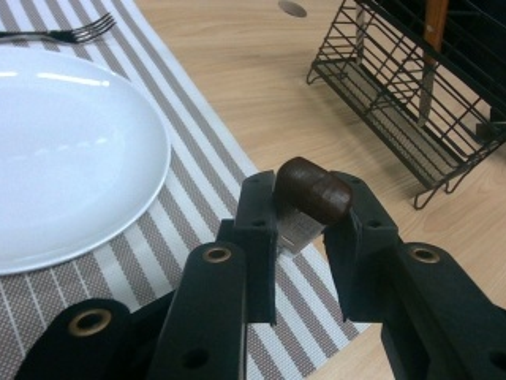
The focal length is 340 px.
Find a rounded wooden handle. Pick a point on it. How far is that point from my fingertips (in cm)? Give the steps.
Where the fingertips would meet: pixel (298, 213), depth ≈ 11.4 cm
Rounded wooden handle: pixel (315, 190), depth ≈ 8.4 cm
Ahead = object depth - fingertip depth = 8.4 - 11.4 = -3.0 cm
Right of the fingertips ≈ 0.2 cm
Down from the fingertips ≈ -0.7 cm
Straight-line distance = √(ahead² + right² + down²) = √((-3.0)² + 0.2² + (-0.7)²) = 3.1 cm
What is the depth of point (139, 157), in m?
0.273
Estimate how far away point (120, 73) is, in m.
0.334
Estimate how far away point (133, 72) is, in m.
0.341
